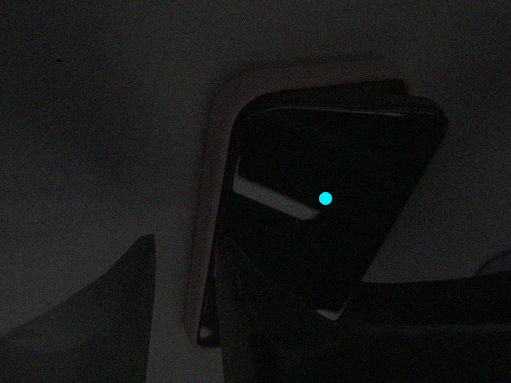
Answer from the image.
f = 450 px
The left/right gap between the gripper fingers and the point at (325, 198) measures 5.1 centimeters to the right.
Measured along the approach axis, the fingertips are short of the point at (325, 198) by 2.1 centimeters.
